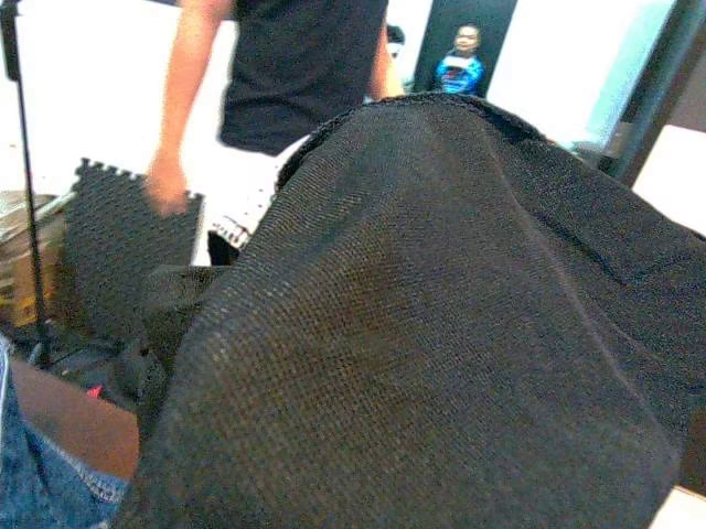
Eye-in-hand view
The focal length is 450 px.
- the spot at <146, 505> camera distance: 51 mm.
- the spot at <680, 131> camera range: 1033 mm.
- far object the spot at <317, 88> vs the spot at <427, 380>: The spot at <317, 88>.
